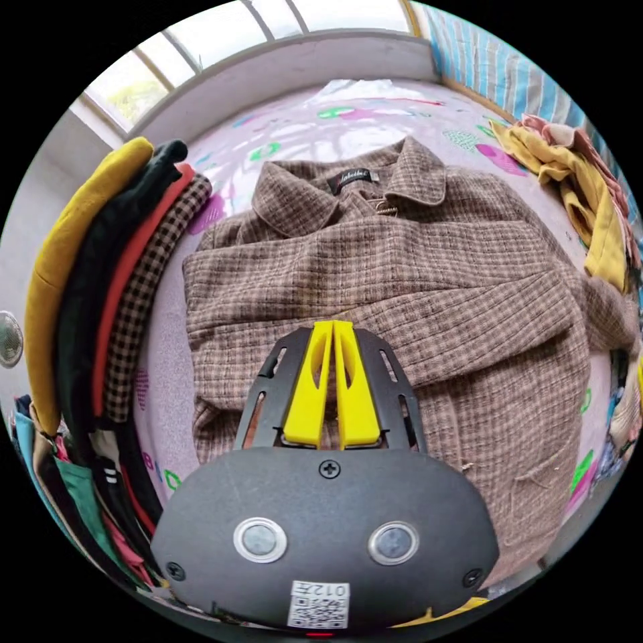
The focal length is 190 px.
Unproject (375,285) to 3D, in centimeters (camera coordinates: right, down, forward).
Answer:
(3.8, -3.2, 13.9)

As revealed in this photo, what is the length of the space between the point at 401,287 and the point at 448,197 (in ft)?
0.445

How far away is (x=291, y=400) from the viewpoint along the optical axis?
0.242ft

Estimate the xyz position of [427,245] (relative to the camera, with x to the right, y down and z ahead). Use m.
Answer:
(0.093, -0.075, 0.148)

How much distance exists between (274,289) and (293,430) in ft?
0.356

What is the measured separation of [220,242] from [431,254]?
222mm

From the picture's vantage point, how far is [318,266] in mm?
148

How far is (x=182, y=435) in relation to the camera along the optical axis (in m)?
0.139

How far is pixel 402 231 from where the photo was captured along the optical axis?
0.143 meters

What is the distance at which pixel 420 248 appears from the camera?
0.475 feet

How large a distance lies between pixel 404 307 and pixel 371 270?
39mm

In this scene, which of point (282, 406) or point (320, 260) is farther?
point (320, 260)

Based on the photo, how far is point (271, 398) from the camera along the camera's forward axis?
7.3 centimetres

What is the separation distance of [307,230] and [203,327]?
0.138 metres

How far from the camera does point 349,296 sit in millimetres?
144

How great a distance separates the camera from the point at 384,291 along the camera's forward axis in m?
0.137

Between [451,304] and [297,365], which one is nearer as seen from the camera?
[297,365]

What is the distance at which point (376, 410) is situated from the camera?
7.0 cm

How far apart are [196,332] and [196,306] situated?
0.026 m

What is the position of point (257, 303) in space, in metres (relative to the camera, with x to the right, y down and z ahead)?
(-0.054, -0.019, 0.142)

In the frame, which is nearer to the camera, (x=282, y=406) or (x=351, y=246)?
(x=282, y=406)
